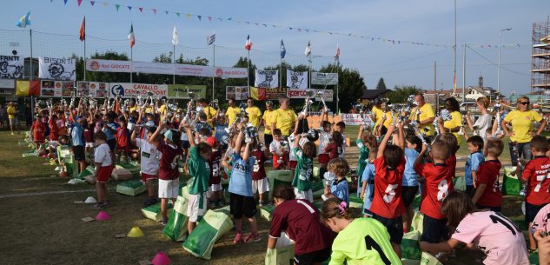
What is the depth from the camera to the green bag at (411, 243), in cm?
526.6
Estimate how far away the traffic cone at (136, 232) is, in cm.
642.2
